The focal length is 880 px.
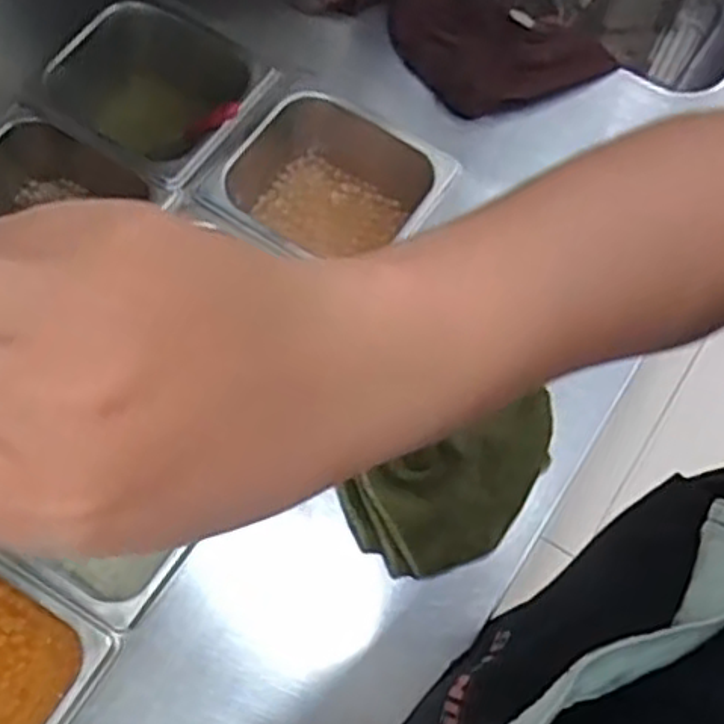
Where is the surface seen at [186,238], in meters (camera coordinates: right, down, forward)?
(-0.038, -0.026, 0.195)

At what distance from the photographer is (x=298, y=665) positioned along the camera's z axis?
1.970ft

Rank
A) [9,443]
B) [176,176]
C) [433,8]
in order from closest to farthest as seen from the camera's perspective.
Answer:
[9,443], [176,176], [433,8]

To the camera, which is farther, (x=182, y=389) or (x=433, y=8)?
(x=433, y=8)

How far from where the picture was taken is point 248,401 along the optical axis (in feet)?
0.632

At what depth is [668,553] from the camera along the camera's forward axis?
10.83 inches

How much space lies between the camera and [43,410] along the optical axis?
163mm

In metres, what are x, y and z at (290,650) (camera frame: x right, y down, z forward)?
(-0.050, 0.205, 0.603)

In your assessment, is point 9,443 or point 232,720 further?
point 232,720

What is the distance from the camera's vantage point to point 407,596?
2.045 ft

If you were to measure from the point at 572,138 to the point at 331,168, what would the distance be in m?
0.210

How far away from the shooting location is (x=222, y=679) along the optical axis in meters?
0.585

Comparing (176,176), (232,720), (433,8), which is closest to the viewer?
(232,720)

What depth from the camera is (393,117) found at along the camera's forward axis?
0.797 m

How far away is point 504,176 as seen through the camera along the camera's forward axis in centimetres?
78.4

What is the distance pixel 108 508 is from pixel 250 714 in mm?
463

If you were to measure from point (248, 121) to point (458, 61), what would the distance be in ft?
0.629

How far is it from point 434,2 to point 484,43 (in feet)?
0.219

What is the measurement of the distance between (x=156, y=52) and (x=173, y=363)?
0.751m

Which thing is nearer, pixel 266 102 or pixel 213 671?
pixel 213 671

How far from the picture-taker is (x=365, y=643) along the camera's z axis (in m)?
0.612

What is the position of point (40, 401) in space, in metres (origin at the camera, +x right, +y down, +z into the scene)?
(-0.060, 0.007, 0.162)

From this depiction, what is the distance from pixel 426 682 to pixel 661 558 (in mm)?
373
